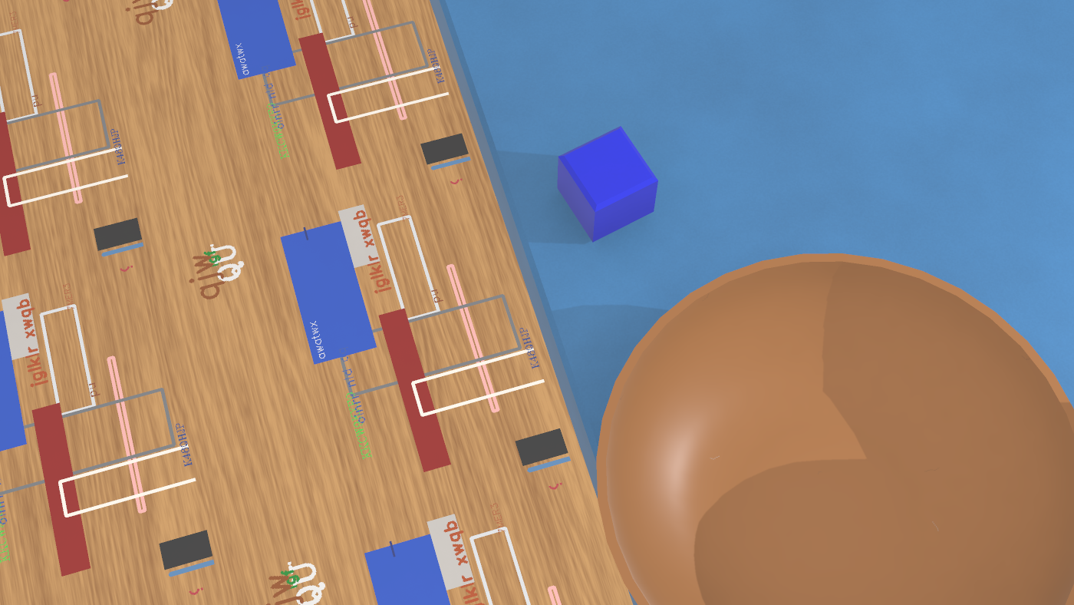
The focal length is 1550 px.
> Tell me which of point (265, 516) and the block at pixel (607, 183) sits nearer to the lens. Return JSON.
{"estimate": "block at pixel (607, 183)"}
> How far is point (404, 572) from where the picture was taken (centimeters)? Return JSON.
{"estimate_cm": 119.0}
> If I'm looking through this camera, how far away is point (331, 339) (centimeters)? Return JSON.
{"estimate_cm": 127.2}
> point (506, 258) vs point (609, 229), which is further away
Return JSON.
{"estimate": "point (506, 258)"}
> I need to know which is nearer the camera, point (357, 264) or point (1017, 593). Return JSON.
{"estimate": "point (1017, 593)"}
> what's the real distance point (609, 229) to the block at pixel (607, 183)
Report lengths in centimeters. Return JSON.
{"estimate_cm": 2.1}
